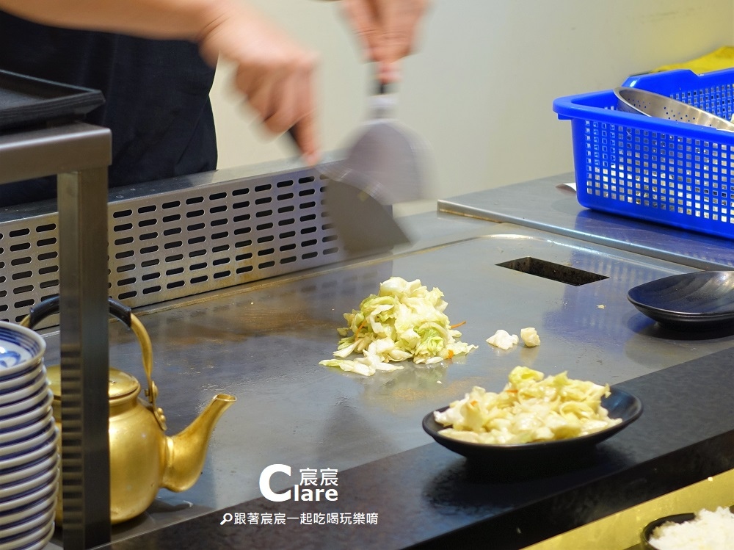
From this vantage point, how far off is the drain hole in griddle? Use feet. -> 8
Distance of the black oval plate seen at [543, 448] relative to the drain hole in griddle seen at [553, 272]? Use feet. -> 3
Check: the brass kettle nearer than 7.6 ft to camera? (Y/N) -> Y.
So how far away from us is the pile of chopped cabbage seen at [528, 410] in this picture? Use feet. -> 5
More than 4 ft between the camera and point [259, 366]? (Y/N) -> Y.
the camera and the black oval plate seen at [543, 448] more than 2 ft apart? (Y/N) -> Y.
